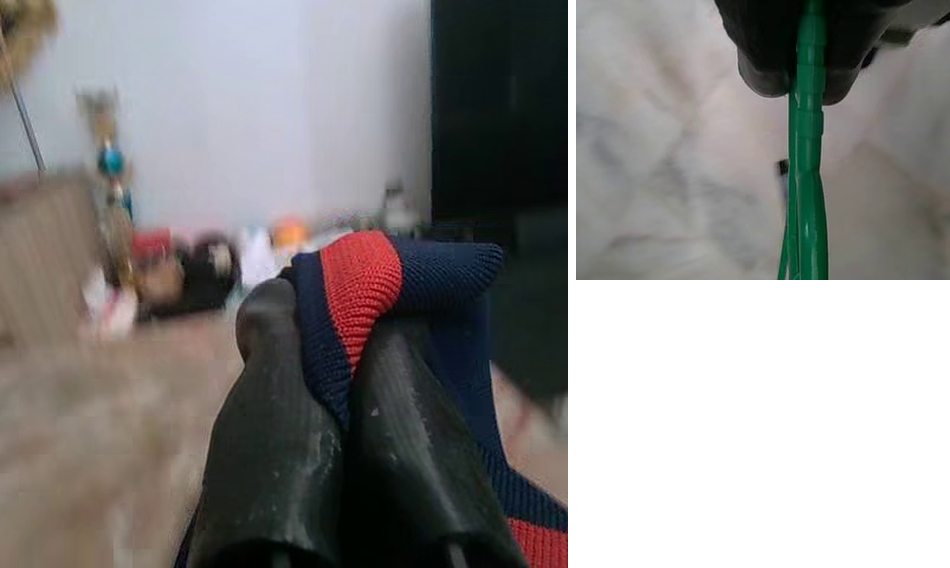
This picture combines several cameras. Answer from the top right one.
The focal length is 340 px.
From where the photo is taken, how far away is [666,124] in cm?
61.9

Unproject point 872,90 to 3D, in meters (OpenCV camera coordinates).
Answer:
(0.188, -0.086, 0.561)

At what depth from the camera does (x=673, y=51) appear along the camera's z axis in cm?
60.0

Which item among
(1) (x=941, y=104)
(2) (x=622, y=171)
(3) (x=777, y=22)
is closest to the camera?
(3) (x=777, y=22)

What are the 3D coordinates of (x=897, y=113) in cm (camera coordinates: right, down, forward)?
(23.1, -4.6, 56.1)

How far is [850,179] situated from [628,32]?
471 millimetres

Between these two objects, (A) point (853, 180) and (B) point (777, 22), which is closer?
(B) point (777, 22)

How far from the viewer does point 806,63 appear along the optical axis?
0.214ft

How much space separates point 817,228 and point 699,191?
1.893 feet

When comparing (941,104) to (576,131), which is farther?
(576,131)

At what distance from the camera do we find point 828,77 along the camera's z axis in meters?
0.07

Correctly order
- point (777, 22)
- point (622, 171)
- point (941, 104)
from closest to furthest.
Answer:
point (777, 22) < point (941, 104) < point (622, 171)

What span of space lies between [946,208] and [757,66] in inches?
24.06

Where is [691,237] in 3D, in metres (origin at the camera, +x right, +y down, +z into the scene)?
(-0.132, 0.181, 0.647)

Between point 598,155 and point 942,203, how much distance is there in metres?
0.64

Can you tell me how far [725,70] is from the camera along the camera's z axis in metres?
0.59

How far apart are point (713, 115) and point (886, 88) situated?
0.30 m

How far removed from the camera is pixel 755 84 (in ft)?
0.28

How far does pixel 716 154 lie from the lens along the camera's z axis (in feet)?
2.01

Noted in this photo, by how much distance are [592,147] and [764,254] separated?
0.38 meters

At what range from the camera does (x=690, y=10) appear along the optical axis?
1.924 ft

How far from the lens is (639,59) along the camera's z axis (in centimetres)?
61.0

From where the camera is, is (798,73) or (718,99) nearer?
(798,73)
